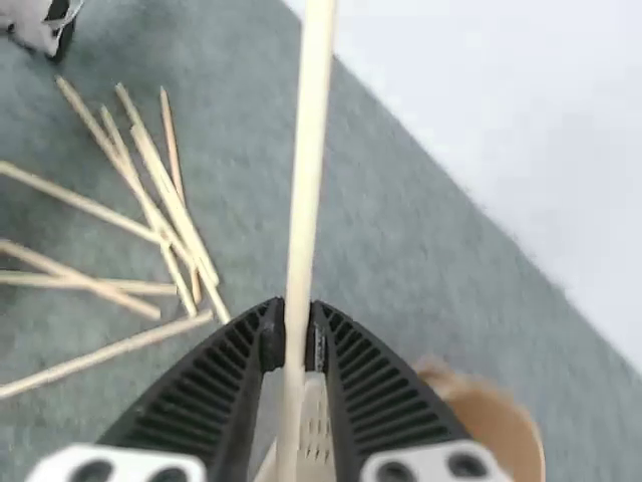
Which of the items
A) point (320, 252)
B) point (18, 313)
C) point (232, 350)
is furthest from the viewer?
point (320, 252)

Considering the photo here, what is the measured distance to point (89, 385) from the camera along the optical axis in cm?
31.9

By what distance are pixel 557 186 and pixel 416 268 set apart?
0.16 metres

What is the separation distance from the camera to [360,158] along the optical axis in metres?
0.50

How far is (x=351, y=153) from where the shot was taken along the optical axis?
0.50 meters

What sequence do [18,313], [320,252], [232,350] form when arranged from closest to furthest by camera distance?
[232,350], [18,313], [320,252]

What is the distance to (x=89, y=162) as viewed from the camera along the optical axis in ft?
1.28

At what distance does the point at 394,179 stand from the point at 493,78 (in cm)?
13.8

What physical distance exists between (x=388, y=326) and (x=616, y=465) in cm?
30.6

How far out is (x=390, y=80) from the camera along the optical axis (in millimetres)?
518

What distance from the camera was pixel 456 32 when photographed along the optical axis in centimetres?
43.1

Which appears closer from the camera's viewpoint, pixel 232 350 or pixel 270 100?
pixel 232 350

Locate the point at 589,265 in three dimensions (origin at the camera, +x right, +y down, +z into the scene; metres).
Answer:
(0.293, 0.029, 0.491)

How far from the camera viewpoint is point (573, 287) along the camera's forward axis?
0.53m

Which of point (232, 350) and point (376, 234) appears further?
point (376, 234)

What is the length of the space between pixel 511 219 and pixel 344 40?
0.28m

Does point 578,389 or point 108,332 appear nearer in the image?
point 108,332

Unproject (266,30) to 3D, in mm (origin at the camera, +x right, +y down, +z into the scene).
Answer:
(-56, -232, 509)

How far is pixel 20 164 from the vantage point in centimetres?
36.6

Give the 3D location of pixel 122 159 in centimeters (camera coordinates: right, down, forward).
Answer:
(-16.8, -6.9, 39.8)

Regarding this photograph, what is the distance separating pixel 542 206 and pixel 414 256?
0.15 metres

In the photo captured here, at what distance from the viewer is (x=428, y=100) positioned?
0.50m

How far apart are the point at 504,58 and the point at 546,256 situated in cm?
23.2
